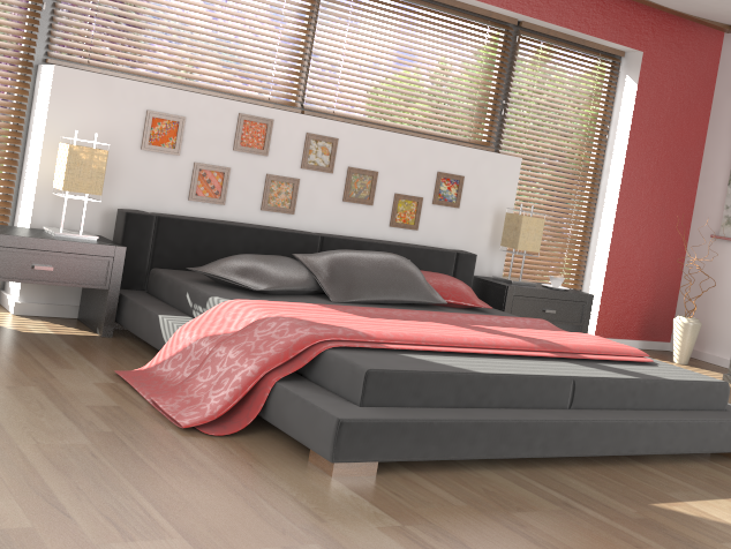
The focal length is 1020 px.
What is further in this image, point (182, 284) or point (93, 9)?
point (93, 9)

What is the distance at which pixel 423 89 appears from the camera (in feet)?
20.8

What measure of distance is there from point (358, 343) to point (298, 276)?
1.29 metres

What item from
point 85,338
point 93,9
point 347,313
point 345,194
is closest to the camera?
point 347,313

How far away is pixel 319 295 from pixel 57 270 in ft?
3.97

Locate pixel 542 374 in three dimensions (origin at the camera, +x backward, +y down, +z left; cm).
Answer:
(-378, 37, -66)

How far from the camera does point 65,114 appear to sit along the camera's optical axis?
500cm

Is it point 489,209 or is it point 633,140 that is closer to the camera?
point 489,209

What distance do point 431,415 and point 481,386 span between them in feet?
0.99

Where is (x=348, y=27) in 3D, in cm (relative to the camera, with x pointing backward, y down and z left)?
(-605, -147, 10)

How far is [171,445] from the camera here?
328 cm

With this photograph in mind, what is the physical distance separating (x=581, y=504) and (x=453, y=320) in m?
1.54

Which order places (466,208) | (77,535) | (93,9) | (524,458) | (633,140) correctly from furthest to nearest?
(633,140) → (466,208) → (93,9) → (524,458) → (77,535)

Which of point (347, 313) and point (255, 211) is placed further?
point (255, 211)

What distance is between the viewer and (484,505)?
3125mm

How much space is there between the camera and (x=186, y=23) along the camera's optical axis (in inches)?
216

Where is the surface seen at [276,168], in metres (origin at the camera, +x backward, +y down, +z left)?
(-5.59, -0.57, 0.48)

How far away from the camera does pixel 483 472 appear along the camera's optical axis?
138 inches

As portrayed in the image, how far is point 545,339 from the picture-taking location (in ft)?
14.3

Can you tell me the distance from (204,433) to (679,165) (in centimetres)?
496

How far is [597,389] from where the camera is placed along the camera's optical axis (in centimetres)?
390

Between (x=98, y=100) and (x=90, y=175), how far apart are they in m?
0.47

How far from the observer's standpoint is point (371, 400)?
3.38 metres
